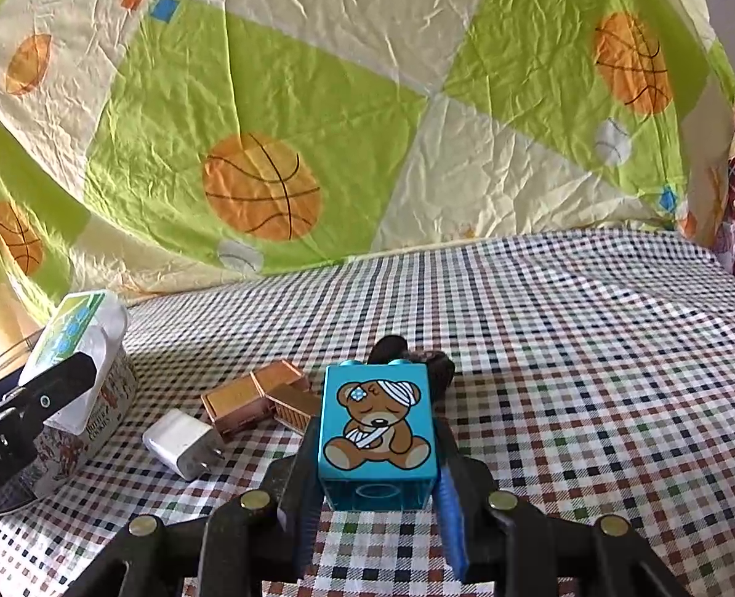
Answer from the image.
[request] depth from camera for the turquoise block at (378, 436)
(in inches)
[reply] About 3.8 inches.
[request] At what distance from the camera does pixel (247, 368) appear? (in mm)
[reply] About 314 millimetres.
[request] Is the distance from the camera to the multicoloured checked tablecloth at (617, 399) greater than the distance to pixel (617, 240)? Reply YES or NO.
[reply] NO.
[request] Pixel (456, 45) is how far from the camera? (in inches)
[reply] About 15.3 inches.
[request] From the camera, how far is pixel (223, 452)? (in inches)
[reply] About 8.4 inches.
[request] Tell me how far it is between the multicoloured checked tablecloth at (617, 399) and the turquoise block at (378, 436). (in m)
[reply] About 0.183 metres.
